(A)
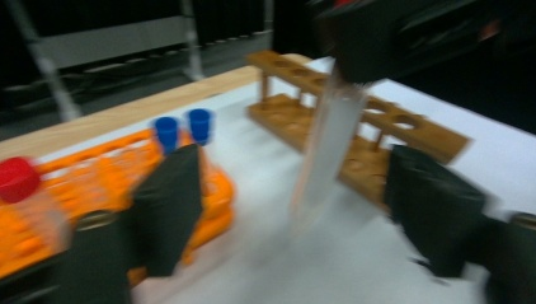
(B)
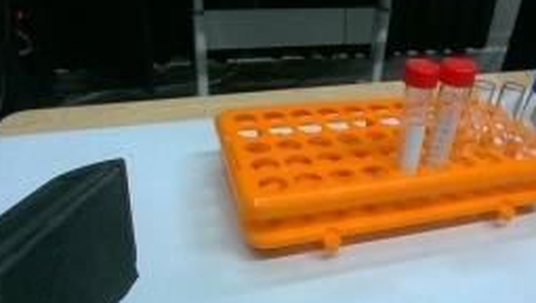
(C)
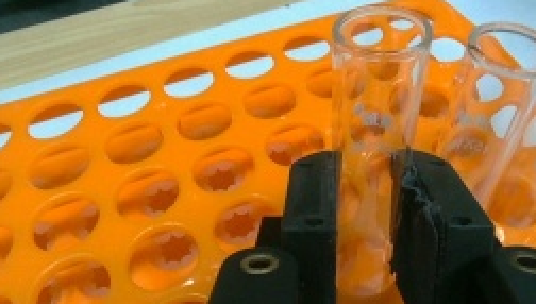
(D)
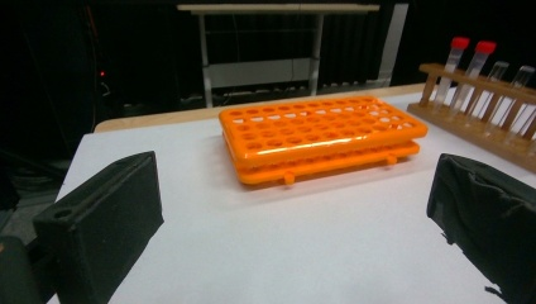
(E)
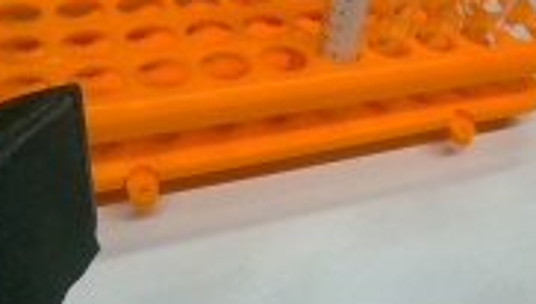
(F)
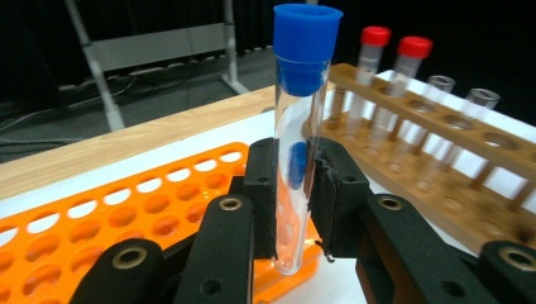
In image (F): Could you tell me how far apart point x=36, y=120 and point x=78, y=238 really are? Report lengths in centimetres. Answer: Around 178.0 centimetres, point to point.
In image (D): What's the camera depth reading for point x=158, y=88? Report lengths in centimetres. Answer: About 171.2 centimetres from the camera.
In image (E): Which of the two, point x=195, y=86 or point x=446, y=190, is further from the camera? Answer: Farther: point x=446, y=190
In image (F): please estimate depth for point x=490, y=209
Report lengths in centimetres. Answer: It's roughly 23.4 centimetres from the lens.
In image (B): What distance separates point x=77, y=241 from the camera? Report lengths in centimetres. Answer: The camera is 7.5 centimetres from point x=77, y=241.
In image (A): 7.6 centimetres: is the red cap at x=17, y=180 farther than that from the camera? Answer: yep
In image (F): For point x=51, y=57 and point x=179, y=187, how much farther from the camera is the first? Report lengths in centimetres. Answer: About 141.2 centimetres further away.
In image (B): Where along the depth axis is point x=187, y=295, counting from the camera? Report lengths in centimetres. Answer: Around 26.5 centimetres.
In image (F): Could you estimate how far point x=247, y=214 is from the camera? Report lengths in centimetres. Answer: Looks like 6.7 centimetres.
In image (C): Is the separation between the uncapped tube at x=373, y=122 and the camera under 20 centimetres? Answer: yep
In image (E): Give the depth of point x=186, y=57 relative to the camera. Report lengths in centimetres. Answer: Approximately 23.5 centimetres.
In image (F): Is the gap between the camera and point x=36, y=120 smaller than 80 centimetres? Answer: nope
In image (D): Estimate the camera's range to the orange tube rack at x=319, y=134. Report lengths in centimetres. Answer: I'd estimate 31.6 centimetres.
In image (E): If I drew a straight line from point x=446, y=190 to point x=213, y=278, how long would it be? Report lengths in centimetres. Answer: Close to 10.4 centimetres.
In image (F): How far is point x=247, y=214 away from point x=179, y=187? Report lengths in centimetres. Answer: roughly 15.0 centimetres
